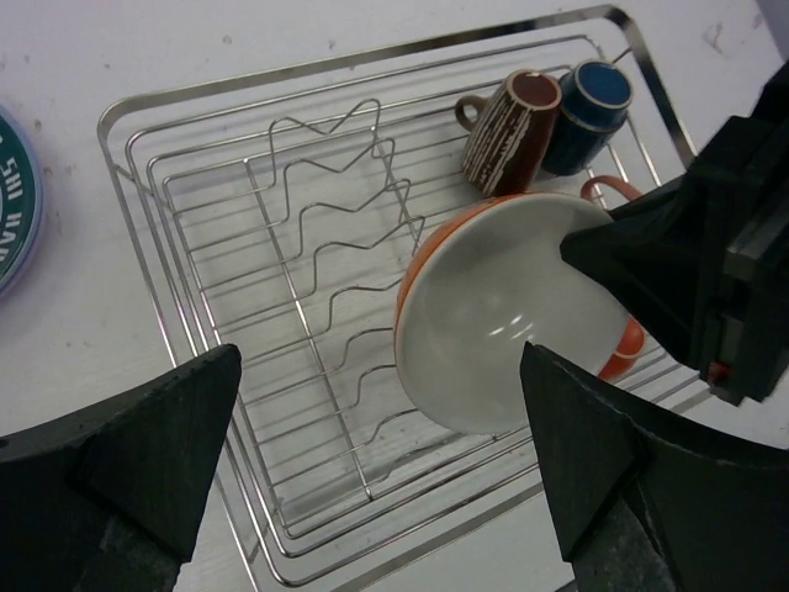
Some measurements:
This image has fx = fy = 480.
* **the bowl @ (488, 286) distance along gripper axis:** 3.3 inches
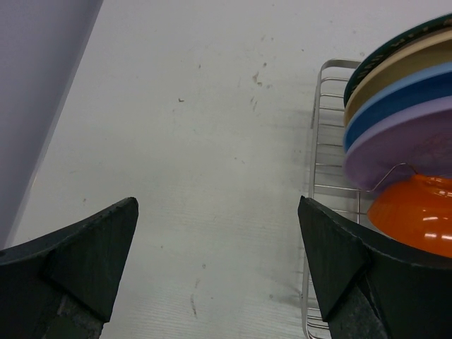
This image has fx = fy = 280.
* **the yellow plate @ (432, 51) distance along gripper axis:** 6.0 inches
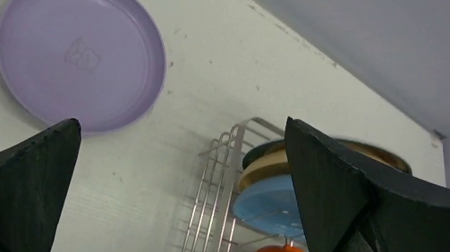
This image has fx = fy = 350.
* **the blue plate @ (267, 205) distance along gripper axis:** 3.2 inches
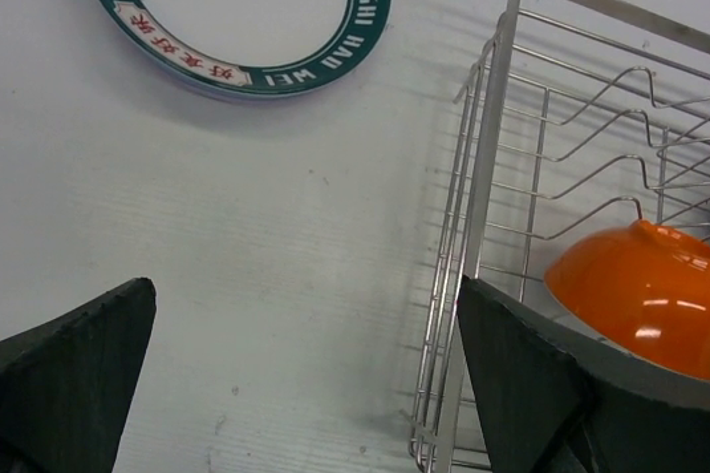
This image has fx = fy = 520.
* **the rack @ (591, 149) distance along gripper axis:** 9.7 inches
